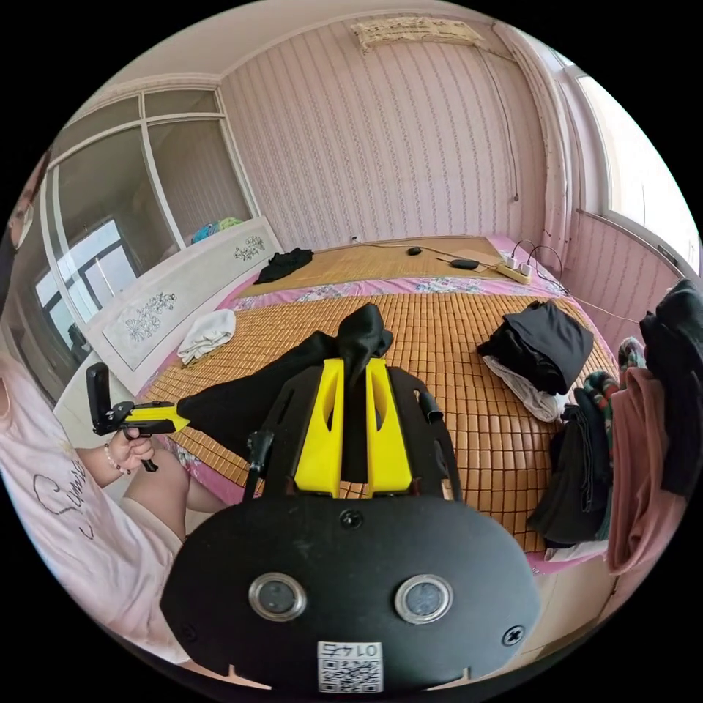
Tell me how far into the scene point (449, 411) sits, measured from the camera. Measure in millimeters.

367

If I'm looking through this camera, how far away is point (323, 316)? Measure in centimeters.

75.3

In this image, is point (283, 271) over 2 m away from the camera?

no

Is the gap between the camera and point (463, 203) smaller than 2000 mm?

yes

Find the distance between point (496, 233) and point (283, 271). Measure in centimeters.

161.8

